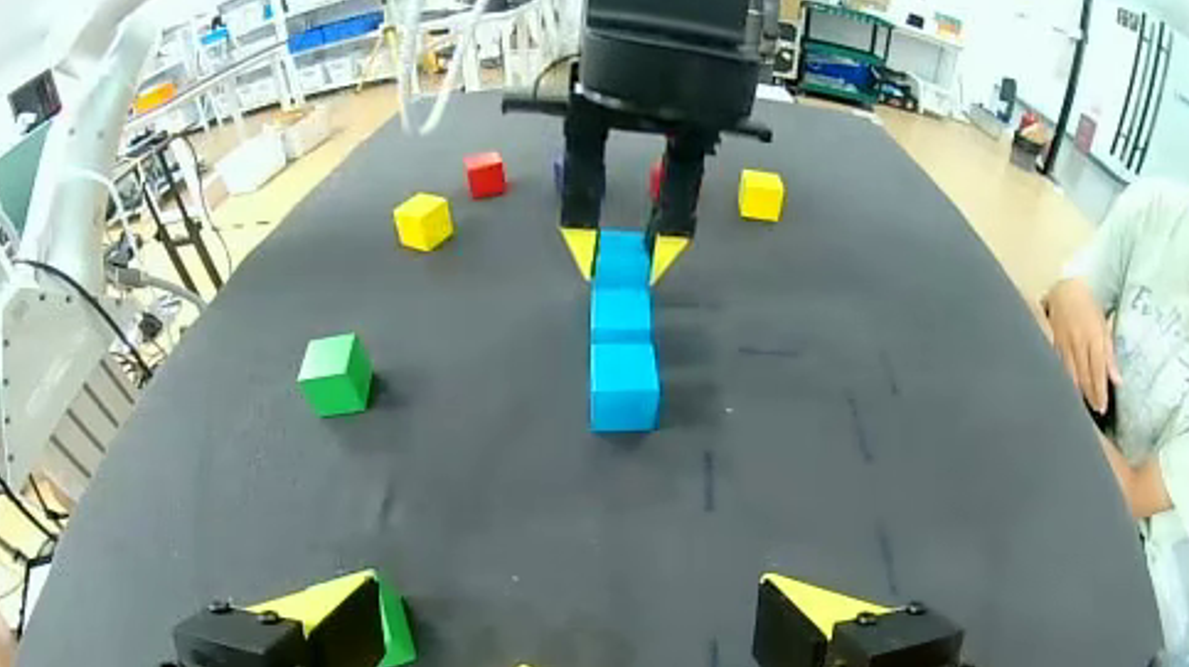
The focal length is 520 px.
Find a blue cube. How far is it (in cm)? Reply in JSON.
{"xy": [624, 387], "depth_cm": 22.7}
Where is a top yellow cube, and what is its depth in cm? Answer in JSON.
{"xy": [759, 185], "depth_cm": 35.9}
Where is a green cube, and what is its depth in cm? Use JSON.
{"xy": [338, 375], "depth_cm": 23.8}
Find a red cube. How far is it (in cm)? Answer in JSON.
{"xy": [486, 171], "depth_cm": 39.6}
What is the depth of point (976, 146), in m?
2.69
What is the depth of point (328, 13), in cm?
283.8
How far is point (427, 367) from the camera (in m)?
0.28
